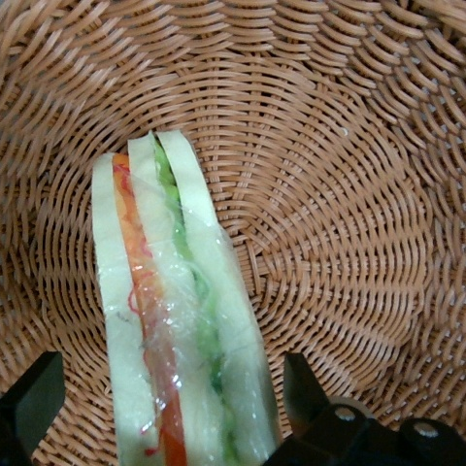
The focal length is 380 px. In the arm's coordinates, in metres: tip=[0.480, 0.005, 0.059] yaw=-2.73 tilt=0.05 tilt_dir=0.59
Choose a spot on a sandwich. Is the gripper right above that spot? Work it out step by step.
Sandwich: pixel (168, 321)
Where the gripper would land: (176, 358)
Error right in the picture ≈ 0.002 m
Error up in the picture ≈ 0.031 m
Picture right, in the arm's axes = (cos(yaw), sin(yaw)) = (cos(-2.73), sin(-2.73)) = (-0.916, -0.400)
Picture up, in the arm's axes = (-sin(yaw), cos(yaw)) = (0.400, -0.916)
Move = error right × picture right + error up × picture up = 0.002 × (-0.916, -0.400) + 0.031 × (0.400, -0.916) = (0.011, -0.029) m
Target = tip + move = (0.480, 0.005) + (0.011, -0.029) = (0.491, -0.024) m
Distance to move = √(0.011² + (-0.029)²) = 0.031 m
Lined up (within 0.02 m)? 0.031 ≥ 0.02, so no
